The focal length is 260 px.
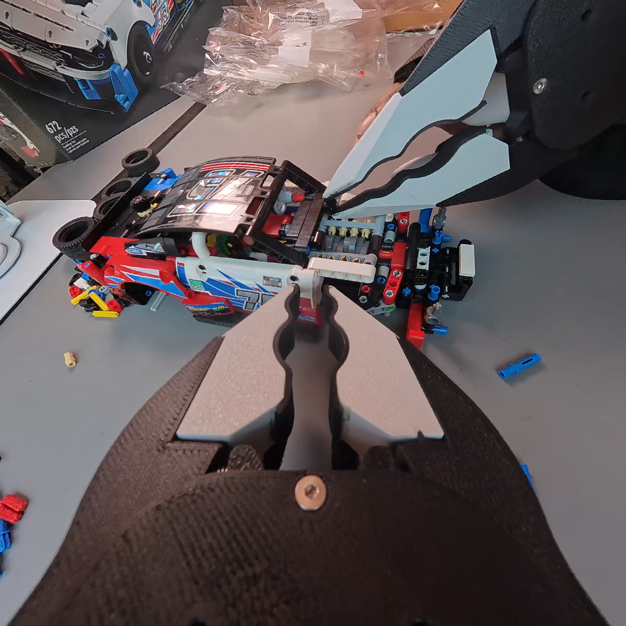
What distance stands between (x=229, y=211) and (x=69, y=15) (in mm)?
438

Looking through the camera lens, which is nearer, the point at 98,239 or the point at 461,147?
the point at 461,147

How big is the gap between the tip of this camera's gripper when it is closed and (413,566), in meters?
0.125

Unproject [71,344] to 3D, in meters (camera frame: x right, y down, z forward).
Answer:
(-0.196, 0.026, 0.213)

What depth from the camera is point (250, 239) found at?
14.6 centimetres

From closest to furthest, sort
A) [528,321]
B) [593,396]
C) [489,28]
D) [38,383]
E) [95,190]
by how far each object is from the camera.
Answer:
[489,28]
[593,396]
[528,321]
[38,383]
[95,190]

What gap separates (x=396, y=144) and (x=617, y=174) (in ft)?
0.597

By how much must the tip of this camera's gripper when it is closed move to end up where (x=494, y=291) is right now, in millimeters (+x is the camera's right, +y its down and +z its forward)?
(123, 0, 25)

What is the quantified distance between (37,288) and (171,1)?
1.522 feet

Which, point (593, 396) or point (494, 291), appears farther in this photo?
point (494, 291)

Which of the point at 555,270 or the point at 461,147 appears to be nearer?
the point at 461,147

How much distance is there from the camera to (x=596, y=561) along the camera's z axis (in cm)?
10.8

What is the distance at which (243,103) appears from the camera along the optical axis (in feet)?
1.314

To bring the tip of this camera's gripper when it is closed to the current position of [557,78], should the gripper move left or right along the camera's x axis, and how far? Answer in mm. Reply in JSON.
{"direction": "right", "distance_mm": 111}

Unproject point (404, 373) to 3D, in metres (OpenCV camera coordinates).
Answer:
(0.028, 0.019, 0.081)

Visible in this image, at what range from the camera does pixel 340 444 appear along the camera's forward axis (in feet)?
0.476

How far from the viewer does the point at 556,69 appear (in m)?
0.118

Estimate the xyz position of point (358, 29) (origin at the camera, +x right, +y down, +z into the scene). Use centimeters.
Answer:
(6.3, -39.3, 36.4)

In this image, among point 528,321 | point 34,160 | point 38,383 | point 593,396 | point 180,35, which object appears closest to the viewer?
point 593,396

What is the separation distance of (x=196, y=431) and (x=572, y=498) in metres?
0.165

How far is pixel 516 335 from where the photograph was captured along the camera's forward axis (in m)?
0.160

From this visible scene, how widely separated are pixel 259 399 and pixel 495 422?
0.134 m

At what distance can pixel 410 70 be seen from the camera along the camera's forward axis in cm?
14.6

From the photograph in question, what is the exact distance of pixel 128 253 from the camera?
184 mm

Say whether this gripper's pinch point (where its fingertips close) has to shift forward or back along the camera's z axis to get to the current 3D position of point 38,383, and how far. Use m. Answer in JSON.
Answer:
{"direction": "forward", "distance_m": 0.046}

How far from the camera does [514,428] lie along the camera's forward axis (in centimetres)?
13.6

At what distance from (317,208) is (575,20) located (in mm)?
134
